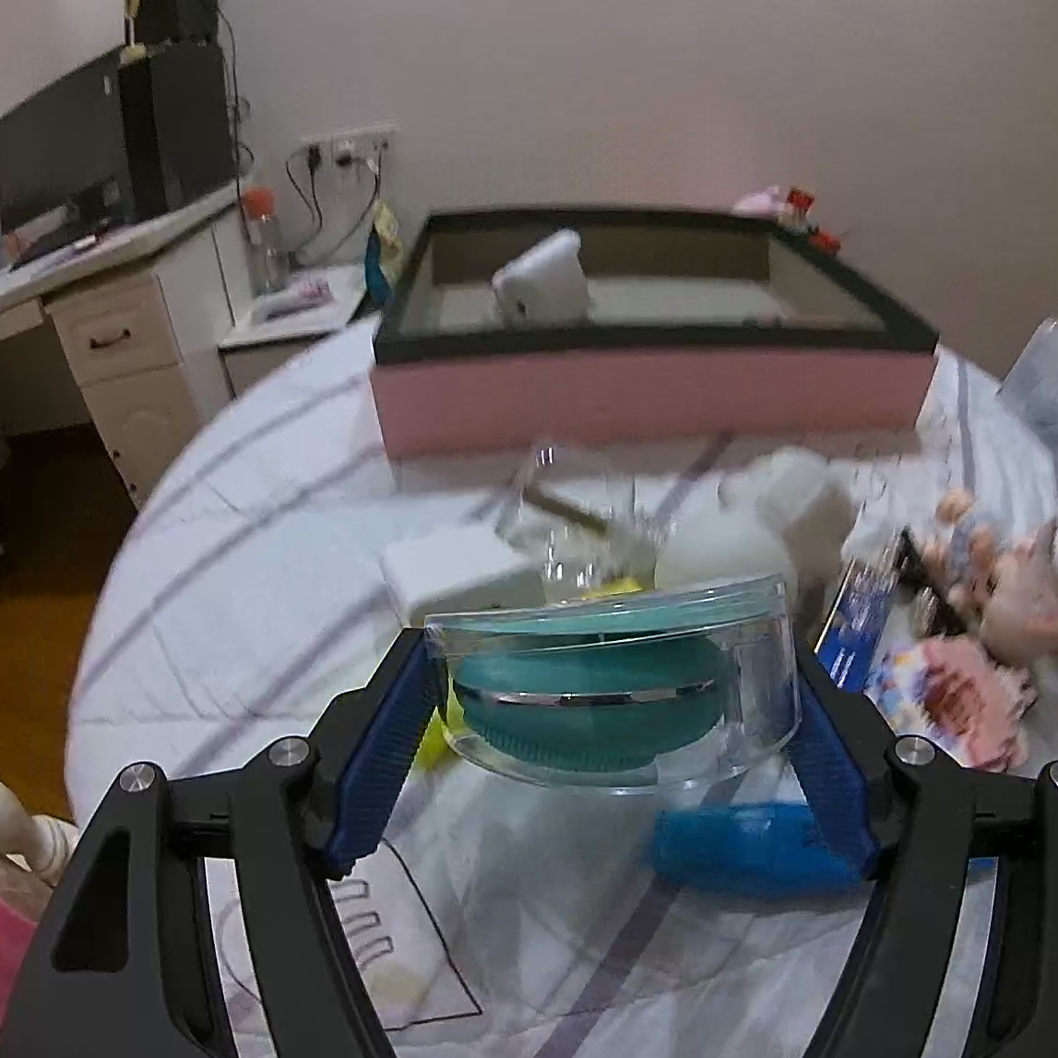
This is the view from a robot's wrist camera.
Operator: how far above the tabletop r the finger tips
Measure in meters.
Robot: around 0.036 meters
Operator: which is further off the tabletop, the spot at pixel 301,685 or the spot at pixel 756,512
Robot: the spot at pixel 756,512
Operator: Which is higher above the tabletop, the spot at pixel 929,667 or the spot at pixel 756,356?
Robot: the spot at pixel 756,356
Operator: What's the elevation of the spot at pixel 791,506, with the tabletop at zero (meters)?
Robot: around 0.039 meters
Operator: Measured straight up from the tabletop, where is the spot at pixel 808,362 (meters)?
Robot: around 0.037 meters
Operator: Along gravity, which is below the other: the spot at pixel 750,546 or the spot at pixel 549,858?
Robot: the spot at pixel 549,858
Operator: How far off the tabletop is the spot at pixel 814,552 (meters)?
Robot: around 0.026 meters
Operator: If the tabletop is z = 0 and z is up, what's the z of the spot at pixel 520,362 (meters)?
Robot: around 0.041 meters
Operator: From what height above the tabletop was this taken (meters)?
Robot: around 0.146 meters
